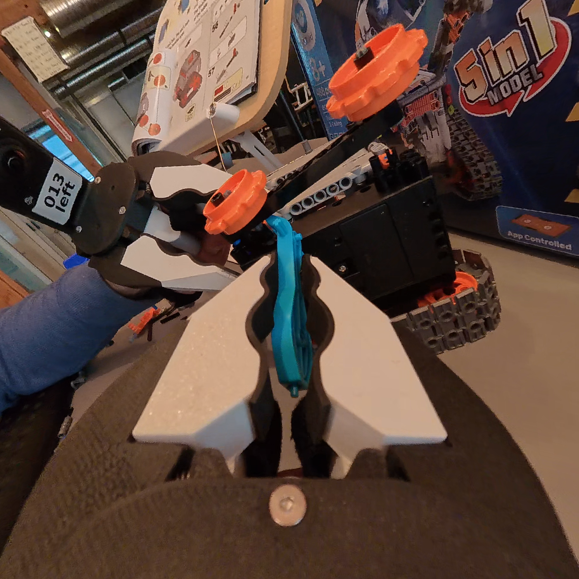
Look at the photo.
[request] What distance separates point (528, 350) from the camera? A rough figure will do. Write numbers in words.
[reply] seven inches
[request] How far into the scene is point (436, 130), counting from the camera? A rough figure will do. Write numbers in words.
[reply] nine inches
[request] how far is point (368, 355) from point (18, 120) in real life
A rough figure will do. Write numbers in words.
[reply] two hundred fifty-seven inches
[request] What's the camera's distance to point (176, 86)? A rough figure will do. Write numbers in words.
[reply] sixteen inches
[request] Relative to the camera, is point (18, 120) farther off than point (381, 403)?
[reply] yes
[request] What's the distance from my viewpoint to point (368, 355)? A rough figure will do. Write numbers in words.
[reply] three inches
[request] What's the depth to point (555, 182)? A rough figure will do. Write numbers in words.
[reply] seven inches
